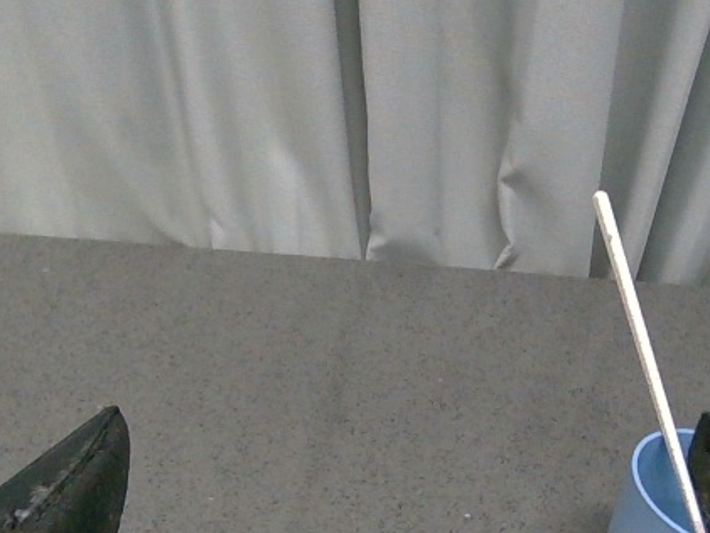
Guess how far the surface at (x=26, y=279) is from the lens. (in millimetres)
634 mm
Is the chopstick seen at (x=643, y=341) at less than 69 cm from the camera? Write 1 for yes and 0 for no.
1
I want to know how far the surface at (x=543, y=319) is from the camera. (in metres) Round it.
0.64 m
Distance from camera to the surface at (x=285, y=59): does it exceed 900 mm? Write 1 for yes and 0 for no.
0
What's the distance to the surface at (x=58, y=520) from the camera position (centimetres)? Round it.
7 cm
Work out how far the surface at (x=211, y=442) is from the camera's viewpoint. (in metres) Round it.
0.47 m
